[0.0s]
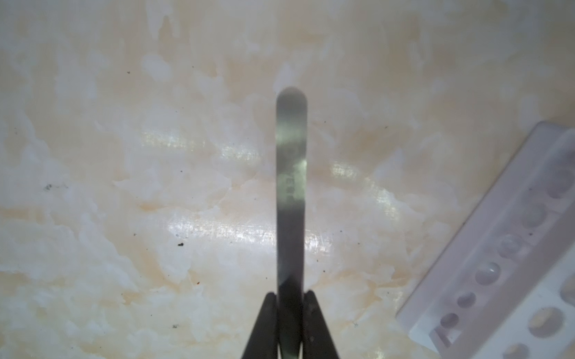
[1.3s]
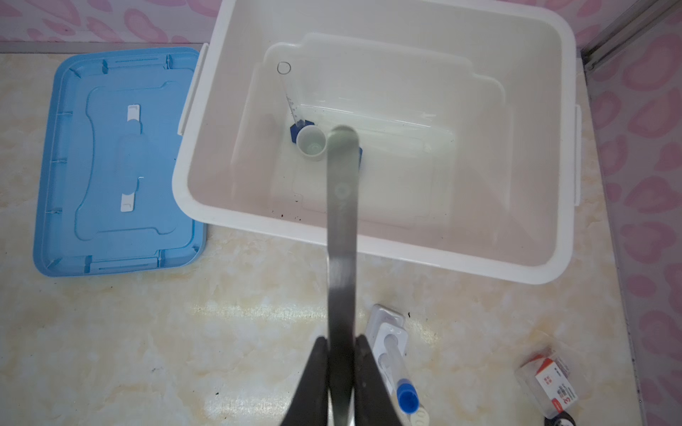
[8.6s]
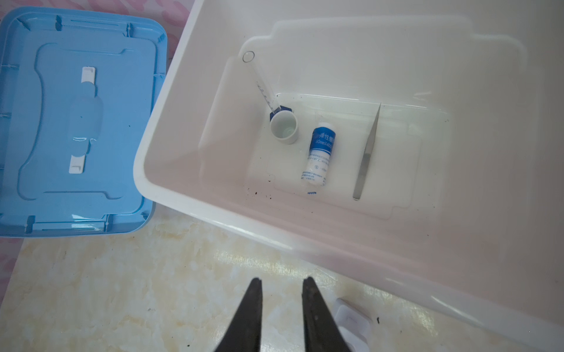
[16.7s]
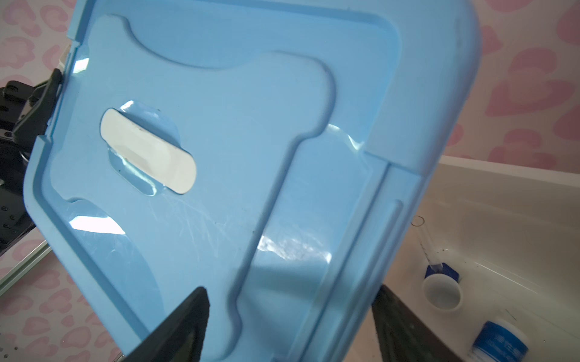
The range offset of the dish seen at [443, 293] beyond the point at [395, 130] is 20.4 cm.
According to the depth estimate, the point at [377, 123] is 7.5 cm from the camera.
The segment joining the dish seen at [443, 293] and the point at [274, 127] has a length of 32.7 cm.
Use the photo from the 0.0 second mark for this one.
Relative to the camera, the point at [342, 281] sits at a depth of 17.1 cm.
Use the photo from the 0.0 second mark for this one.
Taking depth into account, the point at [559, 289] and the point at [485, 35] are 12.9 cm apart.
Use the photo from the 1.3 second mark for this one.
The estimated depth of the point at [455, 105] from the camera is 33.1 cm.
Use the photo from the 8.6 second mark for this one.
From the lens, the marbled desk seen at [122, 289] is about 36.9 cm away.
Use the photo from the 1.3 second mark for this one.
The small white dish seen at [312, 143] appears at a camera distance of 36.0 cm.
